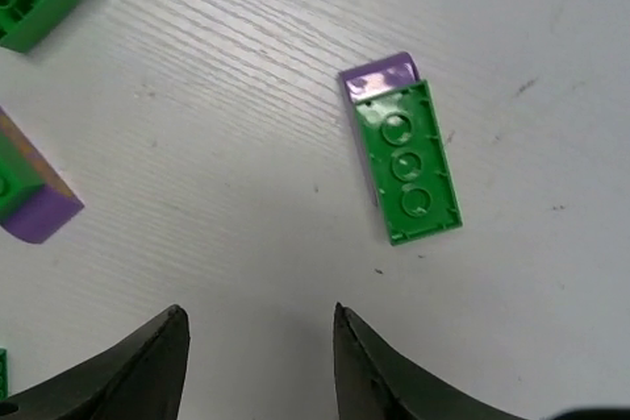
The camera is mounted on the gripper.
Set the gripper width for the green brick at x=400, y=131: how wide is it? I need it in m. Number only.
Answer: 0.031
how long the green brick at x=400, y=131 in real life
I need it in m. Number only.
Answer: 0.063
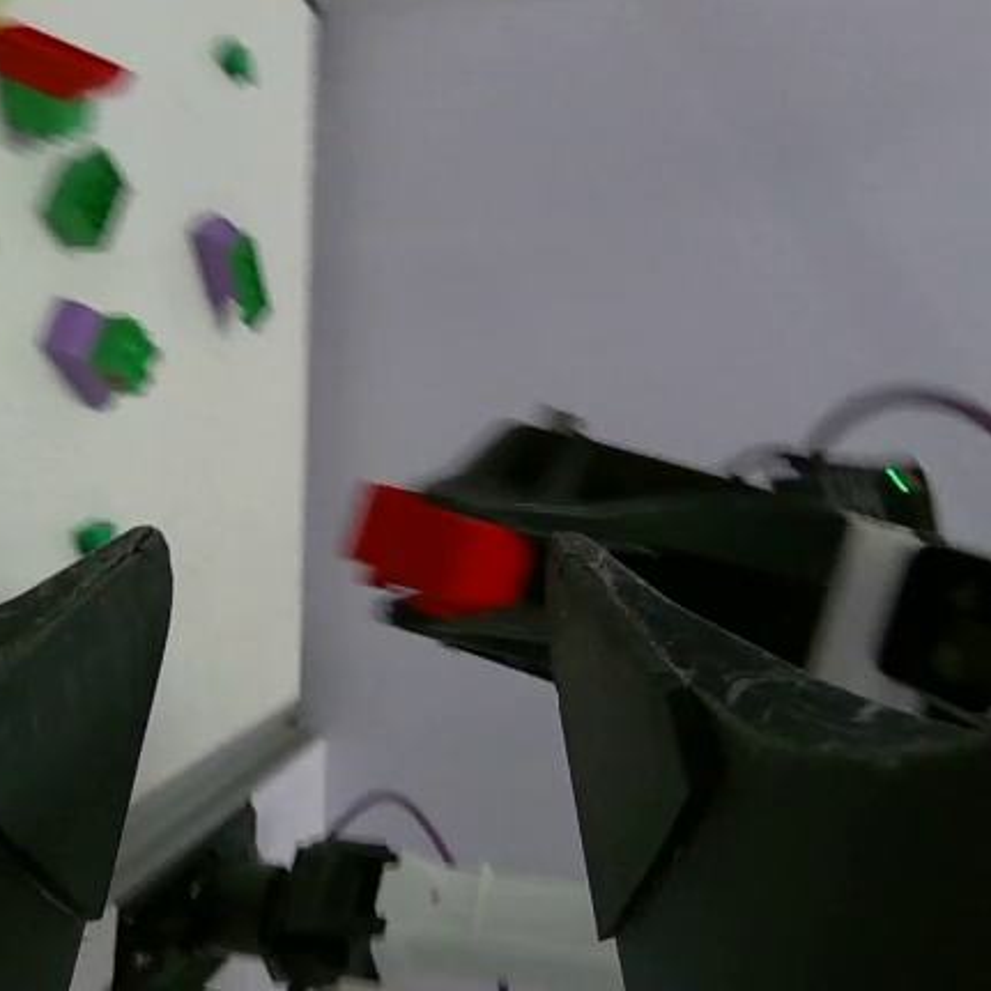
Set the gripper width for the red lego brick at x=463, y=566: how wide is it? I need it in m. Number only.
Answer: 0.024
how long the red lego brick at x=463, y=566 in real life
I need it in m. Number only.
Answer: 0.045
